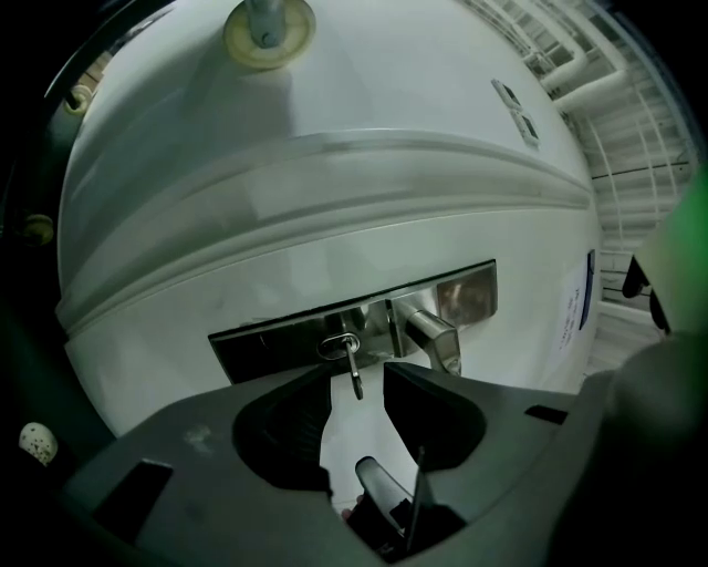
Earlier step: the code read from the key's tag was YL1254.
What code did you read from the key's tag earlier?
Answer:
YL1254
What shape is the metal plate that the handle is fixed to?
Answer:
It is a long, narrow rectangle.
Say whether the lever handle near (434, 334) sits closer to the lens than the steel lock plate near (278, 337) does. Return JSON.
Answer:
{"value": true}
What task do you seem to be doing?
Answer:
I seem to be working on a door's lock, with a key in it between my gripper's jaws.
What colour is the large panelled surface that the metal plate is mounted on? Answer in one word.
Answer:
White
